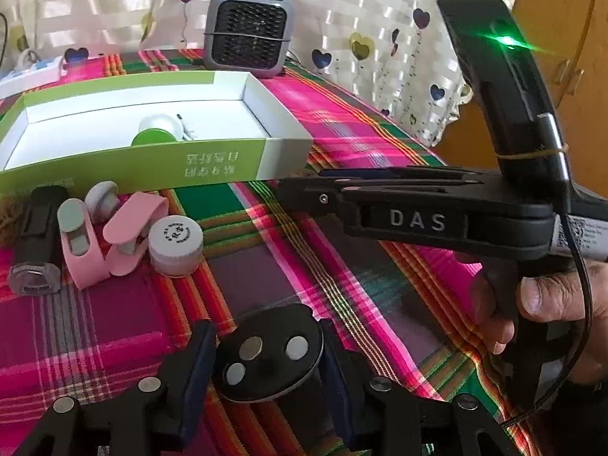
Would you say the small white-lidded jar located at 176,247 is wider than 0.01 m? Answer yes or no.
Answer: yes
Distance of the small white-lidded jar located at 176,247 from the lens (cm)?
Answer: 13.3
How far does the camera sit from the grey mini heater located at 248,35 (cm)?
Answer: 32.1
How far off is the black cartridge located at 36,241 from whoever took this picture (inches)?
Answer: 4.5
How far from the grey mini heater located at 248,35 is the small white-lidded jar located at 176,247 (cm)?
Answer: 34.3
